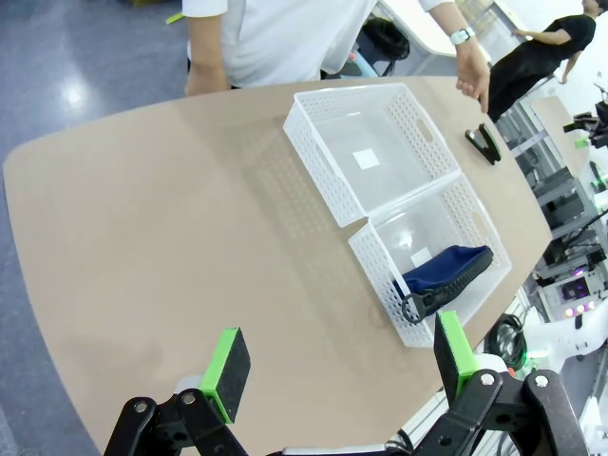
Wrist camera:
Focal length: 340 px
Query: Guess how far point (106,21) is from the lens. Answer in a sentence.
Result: Point (106,21) sits about 150.6 centimetres away.
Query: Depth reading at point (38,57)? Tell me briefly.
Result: Approximately 124.9 centimetres.
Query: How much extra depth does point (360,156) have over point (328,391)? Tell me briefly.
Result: Looks like 17.9 centimetres.
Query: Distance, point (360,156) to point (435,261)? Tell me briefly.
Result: Around 23.1 centimetres.
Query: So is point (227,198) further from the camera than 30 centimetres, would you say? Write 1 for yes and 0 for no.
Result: 1
